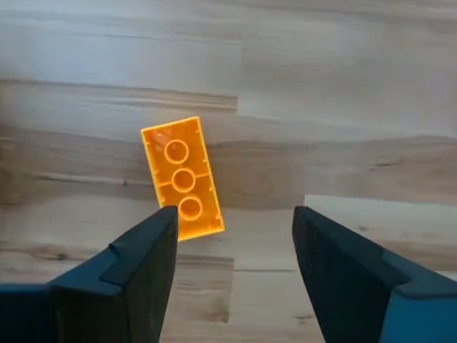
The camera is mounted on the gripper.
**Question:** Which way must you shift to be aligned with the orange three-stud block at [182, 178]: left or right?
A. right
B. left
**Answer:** B

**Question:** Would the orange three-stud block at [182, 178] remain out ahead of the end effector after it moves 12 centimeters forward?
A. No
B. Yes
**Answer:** A

